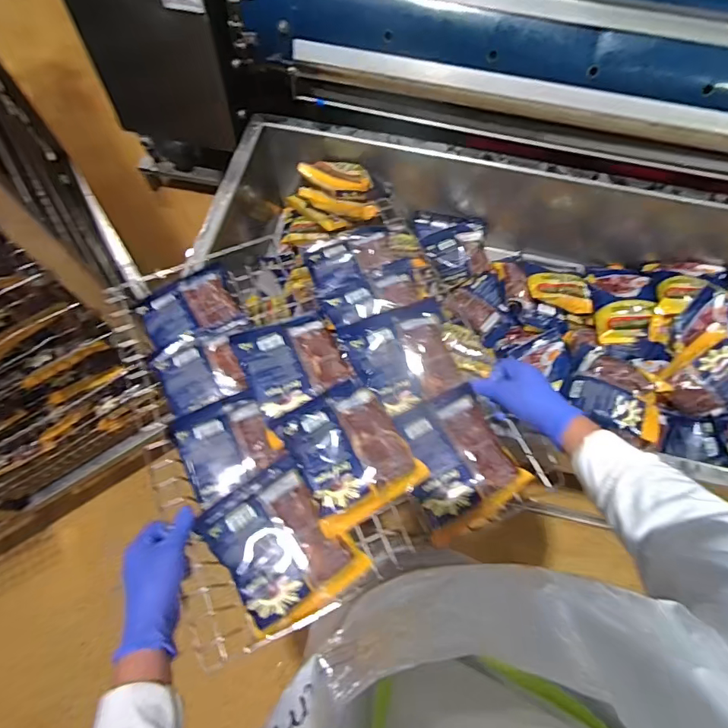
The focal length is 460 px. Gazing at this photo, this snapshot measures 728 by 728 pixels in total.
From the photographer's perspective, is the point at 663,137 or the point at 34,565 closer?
the point at 663,137

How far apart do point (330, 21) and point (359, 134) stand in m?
0.177

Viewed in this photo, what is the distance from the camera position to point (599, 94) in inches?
28.04

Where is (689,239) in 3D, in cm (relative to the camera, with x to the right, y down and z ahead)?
(65.3, -24.9, 90.6)

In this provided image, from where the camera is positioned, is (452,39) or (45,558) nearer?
(452,39)

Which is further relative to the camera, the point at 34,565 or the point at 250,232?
the point at 34,565

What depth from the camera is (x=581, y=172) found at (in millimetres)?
801

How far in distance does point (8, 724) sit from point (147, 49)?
1624 millimetres

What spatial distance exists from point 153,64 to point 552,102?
0.690m

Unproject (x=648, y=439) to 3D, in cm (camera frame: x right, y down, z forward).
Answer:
(47.6, 12.7, 75.9)

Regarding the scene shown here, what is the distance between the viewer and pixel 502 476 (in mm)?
568

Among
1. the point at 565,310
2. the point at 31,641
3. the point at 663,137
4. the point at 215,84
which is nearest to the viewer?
the point at 663,137

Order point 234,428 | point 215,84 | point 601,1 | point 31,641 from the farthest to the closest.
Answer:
point 31,641 > point 215,84 > point 601,1 > point 234,428

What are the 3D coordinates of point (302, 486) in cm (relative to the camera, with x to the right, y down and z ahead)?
(-7.5, 15.2, 56.7)

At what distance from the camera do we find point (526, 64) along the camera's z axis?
0.705m

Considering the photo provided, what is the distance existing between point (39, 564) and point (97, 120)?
5.173 ft

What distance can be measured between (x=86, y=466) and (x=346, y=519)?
95.6 cm

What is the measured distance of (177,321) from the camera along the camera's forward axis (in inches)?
25.87

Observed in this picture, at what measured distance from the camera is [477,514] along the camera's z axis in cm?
55.9

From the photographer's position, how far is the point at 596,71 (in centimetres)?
69.2

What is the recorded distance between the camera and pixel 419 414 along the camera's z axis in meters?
0.608

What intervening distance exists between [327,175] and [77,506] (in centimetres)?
121.6

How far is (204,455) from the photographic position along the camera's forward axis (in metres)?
0.562
